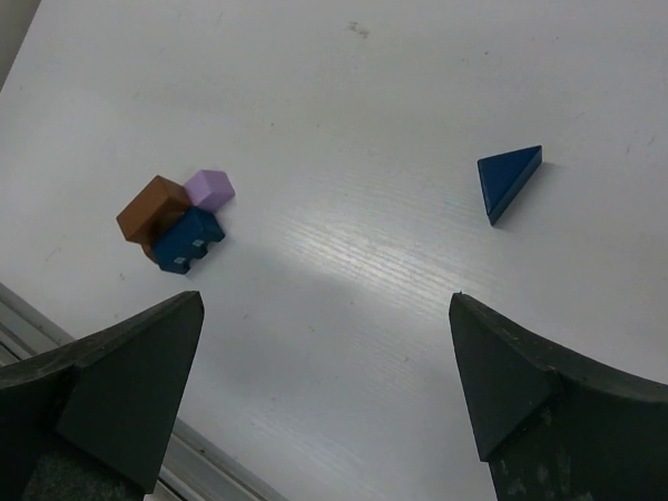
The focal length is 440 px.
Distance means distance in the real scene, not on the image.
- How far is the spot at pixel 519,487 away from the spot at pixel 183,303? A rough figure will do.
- 101 millimetres
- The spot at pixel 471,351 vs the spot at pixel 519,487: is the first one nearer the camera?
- Nope
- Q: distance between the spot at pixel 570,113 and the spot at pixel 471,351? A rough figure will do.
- 251 millimetres
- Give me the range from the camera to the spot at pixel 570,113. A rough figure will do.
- 301 millimetres
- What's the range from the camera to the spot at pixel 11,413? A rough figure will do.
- 66 millimetres
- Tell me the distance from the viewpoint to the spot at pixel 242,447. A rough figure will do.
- 360 millimetres
